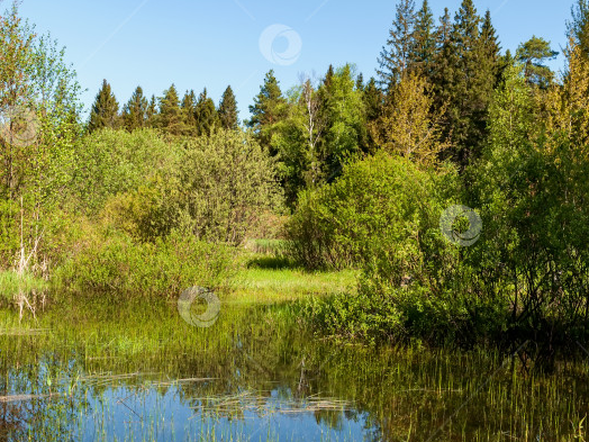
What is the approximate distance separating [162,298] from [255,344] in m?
7.41

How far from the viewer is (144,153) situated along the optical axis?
2206 inches

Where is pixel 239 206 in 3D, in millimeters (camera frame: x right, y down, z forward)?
(-2458, -649, 28064)

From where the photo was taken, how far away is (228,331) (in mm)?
14432

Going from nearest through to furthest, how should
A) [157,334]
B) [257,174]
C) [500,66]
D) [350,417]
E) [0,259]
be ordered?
[350,417] < [157,334] < [0,259] < [257,174] < [500,66]

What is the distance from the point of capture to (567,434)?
7.52m

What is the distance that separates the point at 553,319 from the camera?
10.9 meters

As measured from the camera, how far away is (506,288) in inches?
461

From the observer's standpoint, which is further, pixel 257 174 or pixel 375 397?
pixel 257 174

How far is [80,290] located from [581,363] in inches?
591

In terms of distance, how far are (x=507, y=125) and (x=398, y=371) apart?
34.3 m

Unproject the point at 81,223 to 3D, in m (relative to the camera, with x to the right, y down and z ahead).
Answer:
(-9.46, 0.10, 27.42)

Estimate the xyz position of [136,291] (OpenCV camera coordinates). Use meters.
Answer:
(-5.09, 2.28, 19.93)

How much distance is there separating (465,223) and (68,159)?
59.9 feet

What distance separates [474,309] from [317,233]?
17.0 m

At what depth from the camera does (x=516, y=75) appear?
46610mm

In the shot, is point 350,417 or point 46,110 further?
point 46,110

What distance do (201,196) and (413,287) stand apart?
1629 cm

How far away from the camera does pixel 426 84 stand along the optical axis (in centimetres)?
5533

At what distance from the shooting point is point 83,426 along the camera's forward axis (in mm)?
7409

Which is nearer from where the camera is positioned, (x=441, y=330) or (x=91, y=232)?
(x=441, y=330)

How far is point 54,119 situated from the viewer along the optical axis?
981 inches

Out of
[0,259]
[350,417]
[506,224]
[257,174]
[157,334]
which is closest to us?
[350,417]
